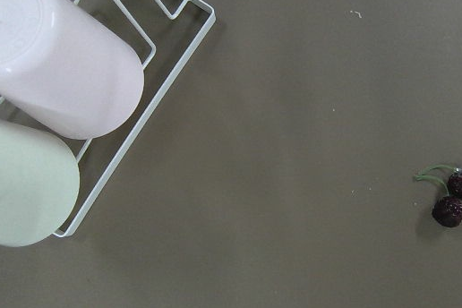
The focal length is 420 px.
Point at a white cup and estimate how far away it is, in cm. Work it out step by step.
Location: (63, 67)
Edges: (18, 106), (86, 13)
Apparent span = √((86 − 18)² + (106 − 13)²) = 115 px
Real span ≈ 6.2 cm
Distance from the camera = focal length × real span / apparent span = 420 × 6.2 / 115 = 22.6 cm
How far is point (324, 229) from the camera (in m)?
0.356
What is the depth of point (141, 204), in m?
0.350
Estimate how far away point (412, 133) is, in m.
0.369
